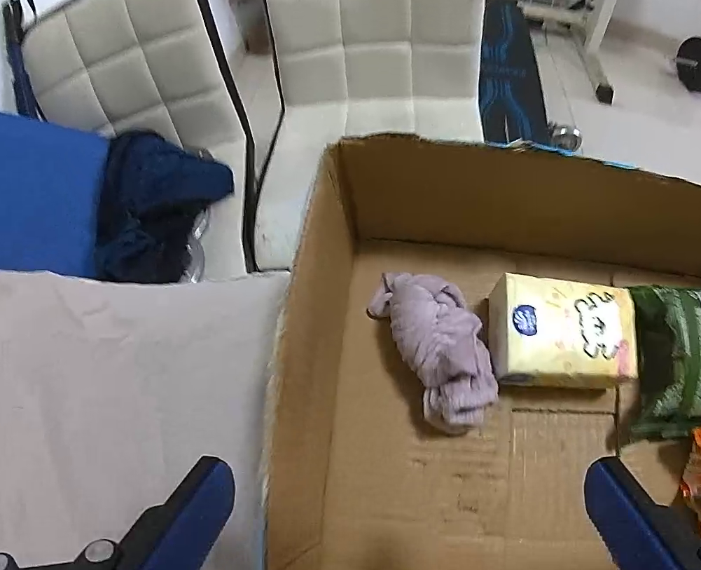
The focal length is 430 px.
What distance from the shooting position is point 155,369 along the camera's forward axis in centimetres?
31.0

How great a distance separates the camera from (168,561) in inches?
2.65

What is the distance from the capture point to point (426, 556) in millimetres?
227

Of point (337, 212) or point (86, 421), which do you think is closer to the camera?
point (337, 212)

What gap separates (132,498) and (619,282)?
1.361 ft

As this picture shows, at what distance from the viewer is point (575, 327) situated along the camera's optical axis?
0.23 m

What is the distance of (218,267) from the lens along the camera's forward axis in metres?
0.71

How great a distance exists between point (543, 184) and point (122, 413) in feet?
1.12

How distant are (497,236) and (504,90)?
1.11 m

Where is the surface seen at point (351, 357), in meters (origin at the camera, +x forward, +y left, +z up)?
(0.287, -0.001, -0.049)

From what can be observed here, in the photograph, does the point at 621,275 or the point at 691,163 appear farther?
the point at 691,163

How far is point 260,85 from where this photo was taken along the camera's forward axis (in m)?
1.49

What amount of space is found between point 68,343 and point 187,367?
0.13 meters

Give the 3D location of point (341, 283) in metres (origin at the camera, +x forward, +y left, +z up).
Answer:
(0.281, 0.006, 0.001)

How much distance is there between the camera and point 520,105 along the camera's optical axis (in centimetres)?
114.8

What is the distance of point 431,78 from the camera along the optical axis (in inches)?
30.41

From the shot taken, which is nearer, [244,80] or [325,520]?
[325,520]

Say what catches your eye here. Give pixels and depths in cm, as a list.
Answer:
- yellow tissue pack (565,340): 22.9 cm
- open cardboard box (305,389): 21.4 cm
- green snack bag (673,364): 21.8 cm
- lilac cloth (443,359): 22.8 cm
